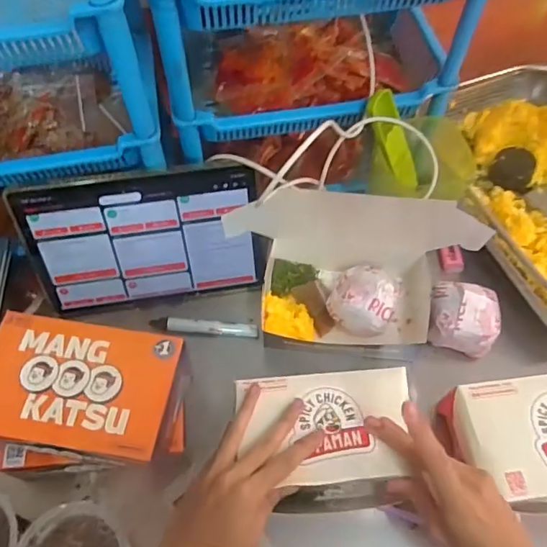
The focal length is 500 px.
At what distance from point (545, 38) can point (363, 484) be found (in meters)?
0.744

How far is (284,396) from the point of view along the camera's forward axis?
49.0 cm

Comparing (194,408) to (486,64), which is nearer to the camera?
(194,408)

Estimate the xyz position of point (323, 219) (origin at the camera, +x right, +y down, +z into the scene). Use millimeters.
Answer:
(59, -64, 595)

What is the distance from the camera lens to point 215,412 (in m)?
0.564

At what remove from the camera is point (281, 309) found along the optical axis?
1.840ft

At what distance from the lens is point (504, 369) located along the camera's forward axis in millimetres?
580

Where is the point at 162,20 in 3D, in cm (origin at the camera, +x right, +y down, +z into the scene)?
(-9.1, -20.6, 40.8)

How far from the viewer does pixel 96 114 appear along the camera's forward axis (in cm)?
55.4

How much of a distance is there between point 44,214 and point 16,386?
0.182 meters

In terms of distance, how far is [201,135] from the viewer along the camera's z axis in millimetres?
544

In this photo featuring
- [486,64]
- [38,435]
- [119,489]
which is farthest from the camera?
[486,64]

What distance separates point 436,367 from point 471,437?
0.116 metres

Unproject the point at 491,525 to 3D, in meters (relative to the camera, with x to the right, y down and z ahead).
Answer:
(0.163, 0.189, 0.376)

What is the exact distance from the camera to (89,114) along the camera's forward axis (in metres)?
0.550

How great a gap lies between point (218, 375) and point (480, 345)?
295 millimetres

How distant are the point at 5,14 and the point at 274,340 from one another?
16.22 inches

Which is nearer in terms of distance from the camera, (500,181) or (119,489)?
(119,489)

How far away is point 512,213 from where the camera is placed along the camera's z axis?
63.3 centimetres

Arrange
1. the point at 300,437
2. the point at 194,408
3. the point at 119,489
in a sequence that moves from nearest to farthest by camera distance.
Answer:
the point at 300,437 → the point at 119,489 → the point at 194,408

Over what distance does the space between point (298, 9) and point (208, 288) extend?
0.317 m

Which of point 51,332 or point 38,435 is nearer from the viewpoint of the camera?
point 38,435

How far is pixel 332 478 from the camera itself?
1.440 feet
